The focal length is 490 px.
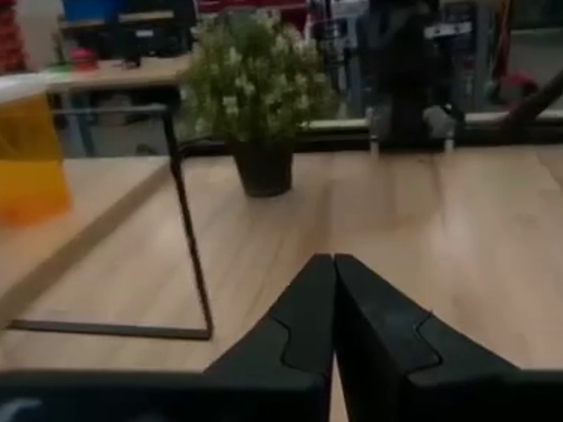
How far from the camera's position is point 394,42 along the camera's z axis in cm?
52.2

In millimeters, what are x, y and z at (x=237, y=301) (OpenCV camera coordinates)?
(-37, 77, 419)

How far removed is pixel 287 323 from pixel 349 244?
0.416 m

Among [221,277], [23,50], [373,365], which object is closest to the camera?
[373,365]

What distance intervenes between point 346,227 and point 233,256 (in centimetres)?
12.3

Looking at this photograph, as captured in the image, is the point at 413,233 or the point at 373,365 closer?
the point at 373,365

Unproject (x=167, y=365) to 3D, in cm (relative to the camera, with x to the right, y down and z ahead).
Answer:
(-8.2, 11.1, 35.5)

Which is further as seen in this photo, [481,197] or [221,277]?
[481,197]

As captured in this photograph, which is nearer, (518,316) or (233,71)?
(518,316)

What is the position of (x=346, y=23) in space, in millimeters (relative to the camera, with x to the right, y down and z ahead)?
(79, -229, 582)

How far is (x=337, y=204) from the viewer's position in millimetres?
573

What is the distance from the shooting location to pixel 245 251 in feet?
1.626

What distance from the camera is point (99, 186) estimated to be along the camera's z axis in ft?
0.921

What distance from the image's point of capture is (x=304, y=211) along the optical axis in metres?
0.566

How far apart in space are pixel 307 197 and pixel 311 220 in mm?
64

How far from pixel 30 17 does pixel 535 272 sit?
337.0 cm

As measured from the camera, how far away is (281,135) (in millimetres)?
553

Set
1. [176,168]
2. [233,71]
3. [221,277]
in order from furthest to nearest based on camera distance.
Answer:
[233,71] > [221,277] > [176,168]

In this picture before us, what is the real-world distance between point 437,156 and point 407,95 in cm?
10.0

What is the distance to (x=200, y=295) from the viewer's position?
1.186ft

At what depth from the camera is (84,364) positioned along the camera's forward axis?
368 millimetres

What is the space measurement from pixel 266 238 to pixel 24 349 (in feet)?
0.788

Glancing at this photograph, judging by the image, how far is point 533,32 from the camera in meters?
5.055
